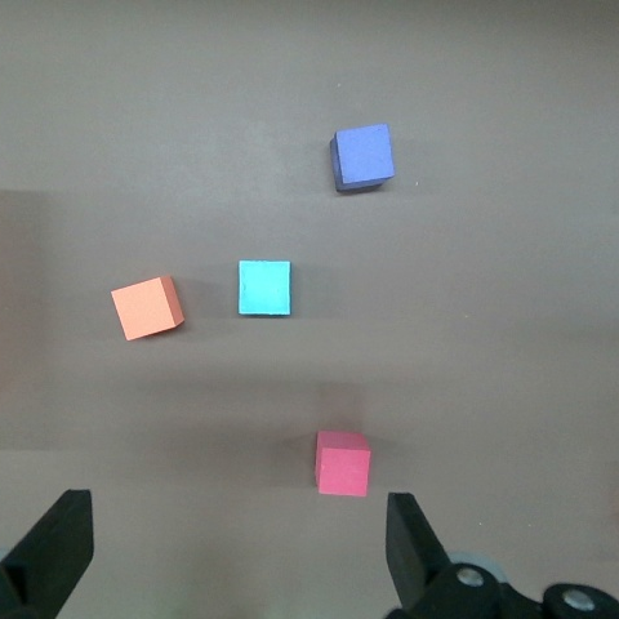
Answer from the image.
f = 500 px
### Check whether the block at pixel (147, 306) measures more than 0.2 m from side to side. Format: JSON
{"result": false}

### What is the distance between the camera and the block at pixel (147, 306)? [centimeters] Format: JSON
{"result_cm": 57.3}

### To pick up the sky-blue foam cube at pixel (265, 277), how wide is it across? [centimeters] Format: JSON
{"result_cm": 5.6}

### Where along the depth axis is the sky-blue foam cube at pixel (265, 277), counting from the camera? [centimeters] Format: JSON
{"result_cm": 57.2}

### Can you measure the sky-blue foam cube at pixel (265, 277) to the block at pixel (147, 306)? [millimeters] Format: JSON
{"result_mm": 138}

